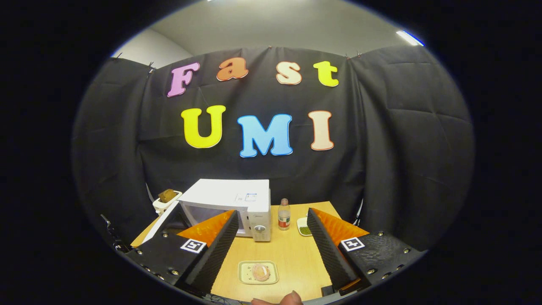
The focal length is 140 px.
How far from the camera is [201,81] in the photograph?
0.720m

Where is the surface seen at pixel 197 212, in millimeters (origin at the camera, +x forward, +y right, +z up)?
(539, -365, -312)

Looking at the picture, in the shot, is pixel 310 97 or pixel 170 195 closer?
pixel 170 195

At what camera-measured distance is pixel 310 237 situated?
52.6 cm

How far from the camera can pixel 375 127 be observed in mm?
690

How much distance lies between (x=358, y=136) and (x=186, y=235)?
3.515ft

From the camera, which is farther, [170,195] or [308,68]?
[308,68]

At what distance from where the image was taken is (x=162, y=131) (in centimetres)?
74.0

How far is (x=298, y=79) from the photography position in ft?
2.639

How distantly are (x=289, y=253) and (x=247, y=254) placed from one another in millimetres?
185

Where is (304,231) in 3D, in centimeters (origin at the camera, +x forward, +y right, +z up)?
(55.4, 16.1, -42.3)

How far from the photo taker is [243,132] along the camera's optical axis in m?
0.820

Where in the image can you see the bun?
(261, 271)

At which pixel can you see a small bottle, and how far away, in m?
[284,215], 0.563 m

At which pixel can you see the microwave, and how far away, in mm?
(228, 195), 536 mm

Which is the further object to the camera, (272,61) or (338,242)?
(272,61)

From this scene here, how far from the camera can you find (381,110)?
0.613 metres

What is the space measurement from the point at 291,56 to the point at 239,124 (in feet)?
2.369

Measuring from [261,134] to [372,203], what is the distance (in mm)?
920

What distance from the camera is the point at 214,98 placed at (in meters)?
0.764
